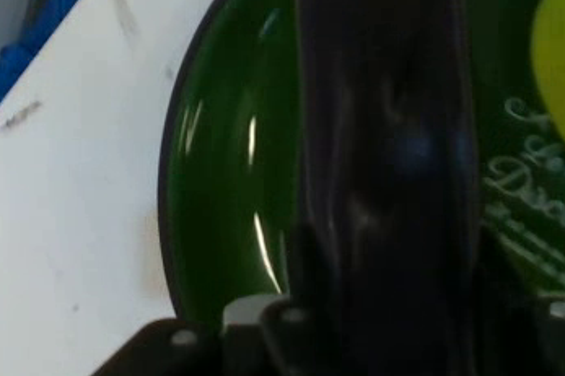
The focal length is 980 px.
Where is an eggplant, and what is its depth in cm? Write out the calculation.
Position in the image: (391, 161)
Edges: (301, 83), (470, 73)
Apparent size = √((470 − 301)² + (83 − 73)²) = 169 px
Physical size ≈ 2.9 cm
Depth = focal length × physical size ÷ apparent size = 980 × 2.9 ÷ 169 = 16.8 cm
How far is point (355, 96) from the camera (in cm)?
16.6
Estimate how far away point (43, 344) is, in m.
0.353
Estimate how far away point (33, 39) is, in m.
0.646
